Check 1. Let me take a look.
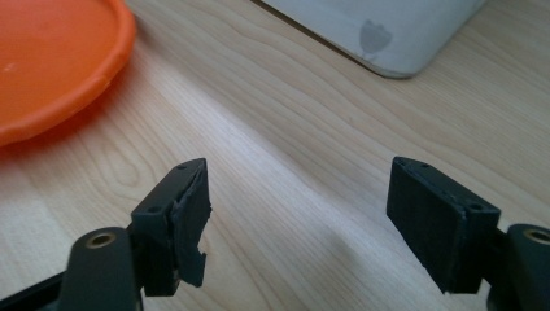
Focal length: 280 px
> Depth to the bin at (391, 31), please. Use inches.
It's 5.9 inches away.
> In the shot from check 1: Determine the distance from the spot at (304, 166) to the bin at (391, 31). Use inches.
About 3.4 inches apart.
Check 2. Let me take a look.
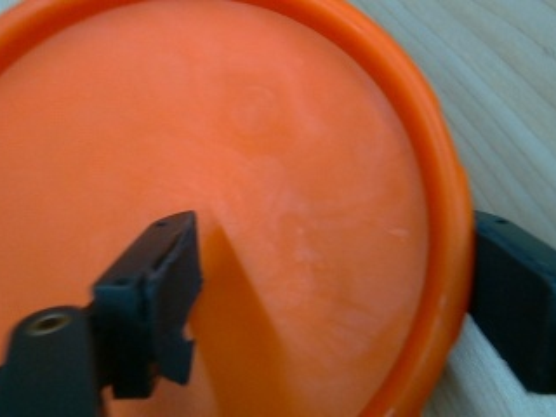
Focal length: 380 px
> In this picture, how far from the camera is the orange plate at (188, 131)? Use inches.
4.1 inches, roughly.
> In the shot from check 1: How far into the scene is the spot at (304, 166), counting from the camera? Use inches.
It's roughly 5.6 inches from the lens.
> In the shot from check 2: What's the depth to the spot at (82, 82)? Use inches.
Depth: 4.5 inches.
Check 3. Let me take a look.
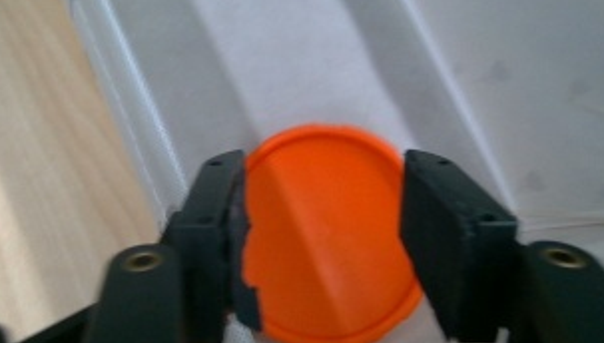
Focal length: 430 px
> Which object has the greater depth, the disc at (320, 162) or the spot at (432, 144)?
The farther one is the spot at (432, 144).
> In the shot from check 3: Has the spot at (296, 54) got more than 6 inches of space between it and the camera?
yep
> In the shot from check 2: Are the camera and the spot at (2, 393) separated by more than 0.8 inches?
yep
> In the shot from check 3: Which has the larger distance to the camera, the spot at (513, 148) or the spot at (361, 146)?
I'd go with the spot at (513, 148).
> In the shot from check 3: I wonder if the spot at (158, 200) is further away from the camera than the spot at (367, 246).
nope
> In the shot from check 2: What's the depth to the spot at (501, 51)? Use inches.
4.8 inches, roughly.
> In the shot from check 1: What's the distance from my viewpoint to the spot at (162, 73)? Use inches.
The depth is 6.7 inches.
